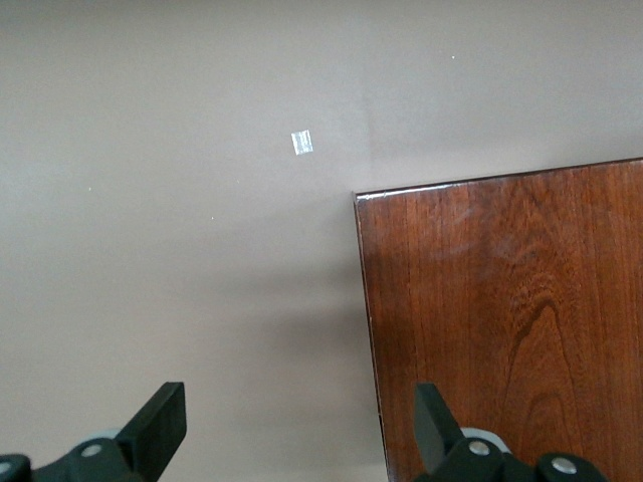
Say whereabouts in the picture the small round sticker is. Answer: It's rectangular, not round; upper middle.
Could you work out the distance between pixel (84, 418) and the spot at (512, 321)? Answer: Just about 64.0 centimetres.
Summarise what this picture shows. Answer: Two dark gripper fingers reach in from the bottom edge over a plain greyish surface and a glossy brown wooden panel on the right.
The spot at (512, 321) or pixel (513, 48): which one is nearer the camera? Answer: Looks like the spot at (512, 321).
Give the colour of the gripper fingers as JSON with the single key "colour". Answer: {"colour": "black"}
the depth at pixel (328, 159)? Answer: 53.1 centimetres, roughly.
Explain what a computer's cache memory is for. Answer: It keeps frequently used data close to the processor so that it can be reached faster.
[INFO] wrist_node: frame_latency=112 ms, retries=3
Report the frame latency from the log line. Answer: 112 ms
